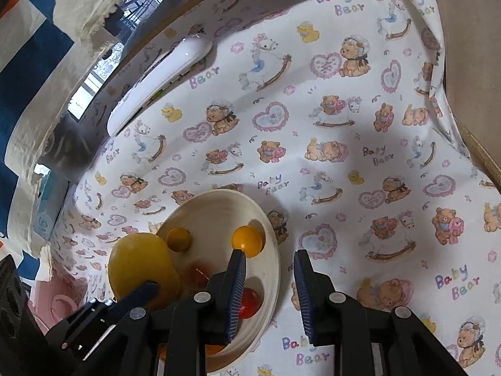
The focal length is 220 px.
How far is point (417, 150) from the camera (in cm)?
20.7
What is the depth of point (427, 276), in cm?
12.6
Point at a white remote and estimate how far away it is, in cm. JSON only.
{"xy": [156, 83], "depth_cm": 14.0}
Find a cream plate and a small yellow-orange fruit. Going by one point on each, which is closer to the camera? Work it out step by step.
Cream plate: pixel (213, 208), depth ≈ 23.9 cm
Small yellow-orange fruit: pixel (248, 241), depth ≈ 18.2 cm
Comparison: 18.2 < 23.9
Answer: small yellow-orange fruit
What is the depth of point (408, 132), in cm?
21.1
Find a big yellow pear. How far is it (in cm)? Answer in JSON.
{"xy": [142, 269], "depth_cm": 16.6}
